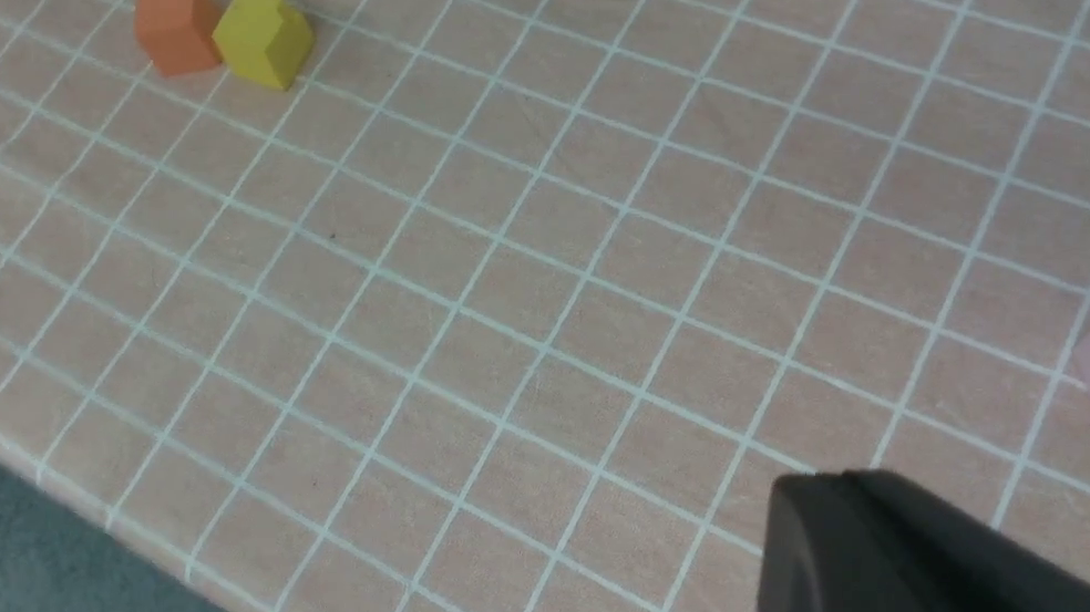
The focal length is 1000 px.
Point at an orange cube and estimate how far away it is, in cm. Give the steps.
Pixel: (177, 14)
Edges: (135, 33), (218, 19)
Span in the image = √((218 - 135)² + (33 - 19)²) = 84 px
Real span ≈ 4.5 cm
Distance from the camera = focal length · real span / span in the image = 1000 · 4.5 / 84 = 53.6 cm
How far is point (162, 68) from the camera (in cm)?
56.2
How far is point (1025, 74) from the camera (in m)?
0.46
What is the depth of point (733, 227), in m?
0.46
